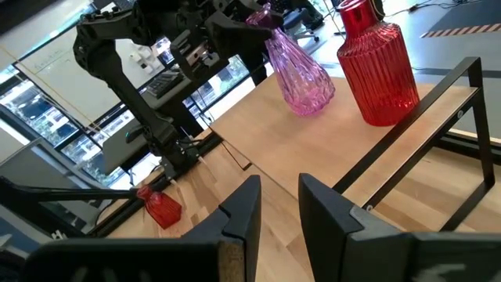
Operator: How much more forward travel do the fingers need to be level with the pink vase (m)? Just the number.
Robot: 0.25
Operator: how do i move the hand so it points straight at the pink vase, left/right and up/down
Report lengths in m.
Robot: 0.04 to the right, 0.02 up
